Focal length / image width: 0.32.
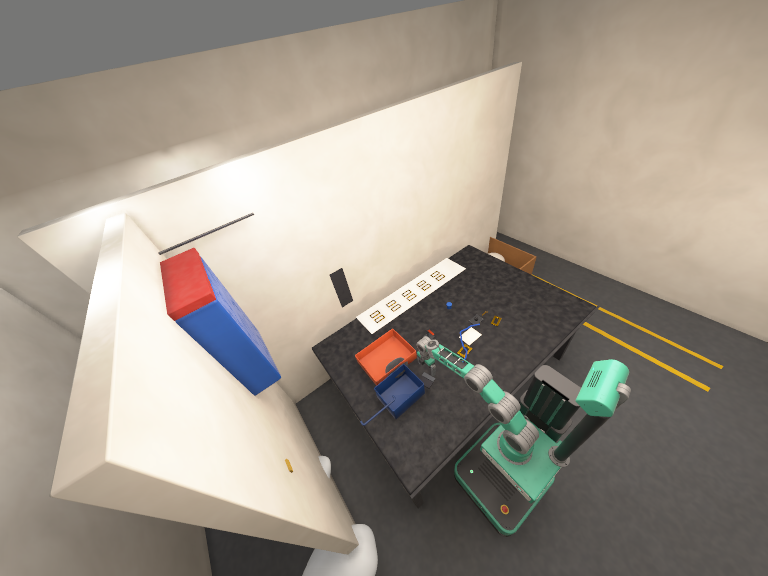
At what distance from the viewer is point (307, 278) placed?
2.050 meters

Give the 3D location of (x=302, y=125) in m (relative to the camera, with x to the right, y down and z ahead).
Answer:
(-0.668, -1.331, 2.228)

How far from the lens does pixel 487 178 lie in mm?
2761

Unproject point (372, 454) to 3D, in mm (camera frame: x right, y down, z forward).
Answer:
(-96, 1388, 2267)

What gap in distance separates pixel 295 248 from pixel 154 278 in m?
0.861

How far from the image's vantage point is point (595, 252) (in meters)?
3.202

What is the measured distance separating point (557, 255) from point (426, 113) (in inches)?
106.90

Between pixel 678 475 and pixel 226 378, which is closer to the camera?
pixel 226 378

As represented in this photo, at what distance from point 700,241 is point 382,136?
2964mm

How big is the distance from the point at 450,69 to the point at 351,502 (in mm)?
4034

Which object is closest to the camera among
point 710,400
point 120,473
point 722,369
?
point 120,473

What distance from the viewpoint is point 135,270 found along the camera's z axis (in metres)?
0.977

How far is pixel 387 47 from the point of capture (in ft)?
7.624

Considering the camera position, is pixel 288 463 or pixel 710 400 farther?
pixel 710 400

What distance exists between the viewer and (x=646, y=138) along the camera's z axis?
7.788ft

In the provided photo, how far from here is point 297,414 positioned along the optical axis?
2437 mm

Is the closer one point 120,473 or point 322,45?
point 120,473

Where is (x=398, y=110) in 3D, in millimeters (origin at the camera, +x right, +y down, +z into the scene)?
(97, -1191, 1825)

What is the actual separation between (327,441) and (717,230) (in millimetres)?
3809

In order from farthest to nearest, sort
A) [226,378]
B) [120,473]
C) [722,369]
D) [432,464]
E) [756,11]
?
[722,369]
[756,11]
[432,464]
[226,378]
[120,473]

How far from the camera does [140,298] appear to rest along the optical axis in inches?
34.69

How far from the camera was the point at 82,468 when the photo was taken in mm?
430

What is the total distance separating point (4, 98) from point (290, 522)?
241.5 centimetres
